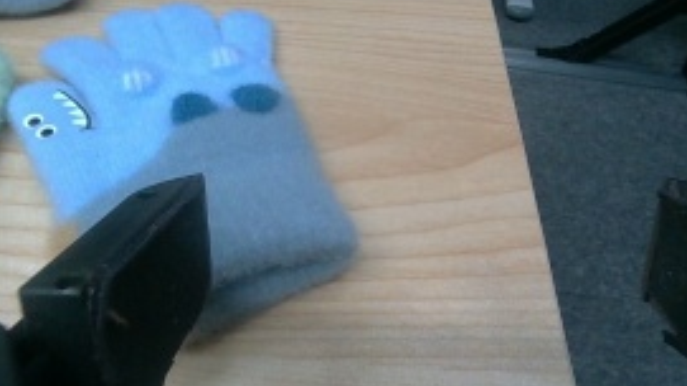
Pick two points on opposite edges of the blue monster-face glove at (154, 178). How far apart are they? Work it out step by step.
Physical size ≈ 6.7 cm
Opposite edges: (61, 221), (297, 113)
Size in pixels = √((297 − 61)² + (221 − 113)²) = 260 px
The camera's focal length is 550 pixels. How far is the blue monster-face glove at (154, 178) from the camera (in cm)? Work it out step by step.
Distance = focal length × physical size ÷ size in pixels = 550 × 6.7 ÷ 260 = 14.2 cm
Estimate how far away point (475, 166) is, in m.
0.171
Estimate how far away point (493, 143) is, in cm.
17.8
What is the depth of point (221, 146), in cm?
14.7
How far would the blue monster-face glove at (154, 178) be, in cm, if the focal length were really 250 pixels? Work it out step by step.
Distance = focal length × physical size ÷ size in pixels = 250 × 6.7 ÷ 260 = 6.4 cm
